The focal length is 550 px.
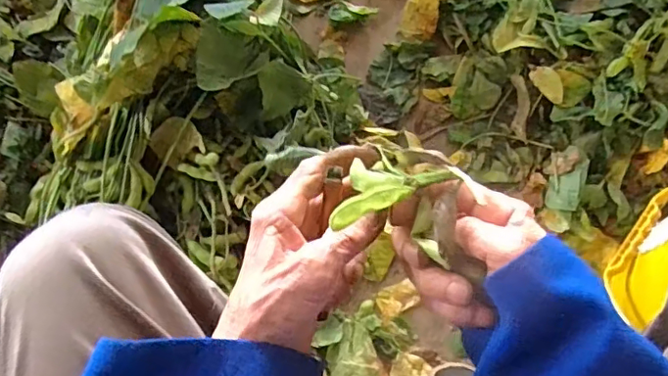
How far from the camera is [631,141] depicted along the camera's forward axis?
0.666 meters

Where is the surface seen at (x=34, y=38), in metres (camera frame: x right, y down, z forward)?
(-0.410, -0.205, 0.753)

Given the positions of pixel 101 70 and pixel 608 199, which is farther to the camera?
pixel 608 199

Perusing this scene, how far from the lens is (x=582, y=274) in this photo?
27.1 cm

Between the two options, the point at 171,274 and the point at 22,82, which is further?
the point at 22,82

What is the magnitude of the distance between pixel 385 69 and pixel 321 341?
375 millimetres

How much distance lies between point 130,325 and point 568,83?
22.52 inches

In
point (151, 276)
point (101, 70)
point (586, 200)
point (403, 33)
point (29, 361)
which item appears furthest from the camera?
point (403, 33)

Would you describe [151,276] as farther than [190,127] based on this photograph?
No

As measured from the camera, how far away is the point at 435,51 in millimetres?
778

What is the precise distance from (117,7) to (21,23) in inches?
8.93

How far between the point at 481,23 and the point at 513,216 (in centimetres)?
51.6

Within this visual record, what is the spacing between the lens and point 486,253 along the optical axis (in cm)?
28.1

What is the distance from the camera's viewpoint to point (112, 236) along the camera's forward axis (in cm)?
32.7

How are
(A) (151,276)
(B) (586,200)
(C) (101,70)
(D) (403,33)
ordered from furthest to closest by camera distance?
(D) (403,33) → (B) (586,200) → (C) (101,70) → (A) (151,276)

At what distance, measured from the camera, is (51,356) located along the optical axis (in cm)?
30.1

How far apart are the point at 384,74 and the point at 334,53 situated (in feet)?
0.253

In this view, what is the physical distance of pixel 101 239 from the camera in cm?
32.2

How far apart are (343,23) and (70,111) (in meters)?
0.388

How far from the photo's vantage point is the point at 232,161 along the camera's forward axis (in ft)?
2.135

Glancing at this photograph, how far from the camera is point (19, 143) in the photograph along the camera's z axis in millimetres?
708

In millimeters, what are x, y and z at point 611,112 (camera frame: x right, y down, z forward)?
(327, -89, 644)

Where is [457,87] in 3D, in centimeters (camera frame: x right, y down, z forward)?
(16.8, -13.6, 74.1)
